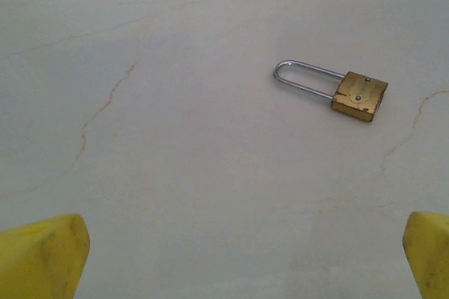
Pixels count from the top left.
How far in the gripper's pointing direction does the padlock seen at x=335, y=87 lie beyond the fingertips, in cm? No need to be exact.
13 centimetres.
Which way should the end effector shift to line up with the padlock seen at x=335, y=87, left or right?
Right.
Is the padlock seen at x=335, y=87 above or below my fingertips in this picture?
Above.
